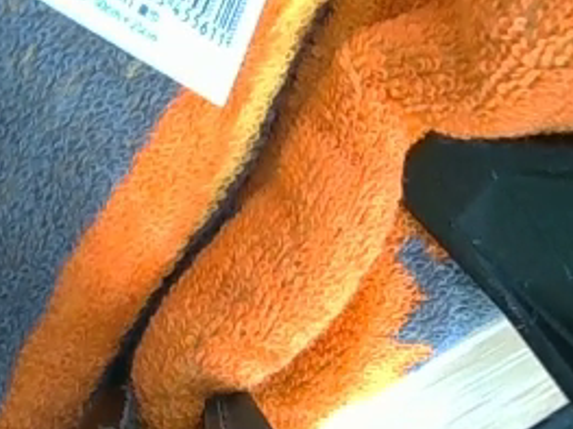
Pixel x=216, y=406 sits 12.1 cm from the camera.
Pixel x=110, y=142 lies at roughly 11.3 cm from the camera.
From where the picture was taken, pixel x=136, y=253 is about 12.1 cm away.
